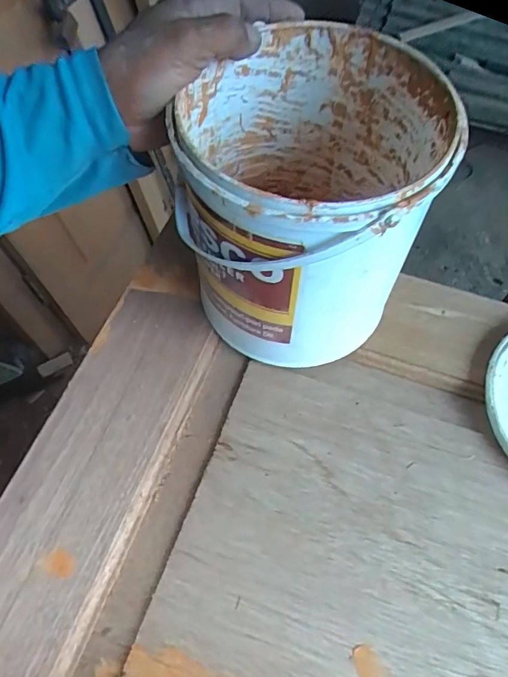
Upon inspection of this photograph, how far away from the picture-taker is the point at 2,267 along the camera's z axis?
1.154 meters

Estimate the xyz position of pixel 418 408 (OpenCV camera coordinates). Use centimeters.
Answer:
(14.3, 6.1, 41.3)

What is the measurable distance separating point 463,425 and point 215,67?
1.125 feet

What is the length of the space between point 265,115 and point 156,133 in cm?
12.1

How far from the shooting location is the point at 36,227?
1093mm

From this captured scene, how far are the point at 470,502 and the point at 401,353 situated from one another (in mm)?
135

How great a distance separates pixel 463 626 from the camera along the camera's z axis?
1.088 feet

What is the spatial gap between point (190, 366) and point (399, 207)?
0.233m

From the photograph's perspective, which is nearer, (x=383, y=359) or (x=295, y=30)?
(x=295, y=30)

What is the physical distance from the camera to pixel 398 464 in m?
0.385

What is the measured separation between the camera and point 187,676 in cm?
31.7

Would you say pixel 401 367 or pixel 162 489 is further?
pixel 401 367

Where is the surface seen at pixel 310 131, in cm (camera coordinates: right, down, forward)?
(4.9, -18.2, 41.8)

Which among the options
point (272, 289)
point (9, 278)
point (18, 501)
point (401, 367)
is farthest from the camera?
point (9, 278)

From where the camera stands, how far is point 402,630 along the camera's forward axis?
330 mm

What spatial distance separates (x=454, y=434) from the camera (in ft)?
1.312

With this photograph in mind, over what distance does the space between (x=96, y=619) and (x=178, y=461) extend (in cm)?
12.3

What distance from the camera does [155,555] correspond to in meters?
0.357

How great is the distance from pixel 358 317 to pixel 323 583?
20.1cm

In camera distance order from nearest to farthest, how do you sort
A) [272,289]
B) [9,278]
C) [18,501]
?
[272,289], [18,501], [9,278]

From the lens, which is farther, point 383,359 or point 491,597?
point 383,359

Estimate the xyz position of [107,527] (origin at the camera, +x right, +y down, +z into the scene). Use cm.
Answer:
(-10.9, 14.1, 35.4)

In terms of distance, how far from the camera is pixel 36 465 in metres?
0.380
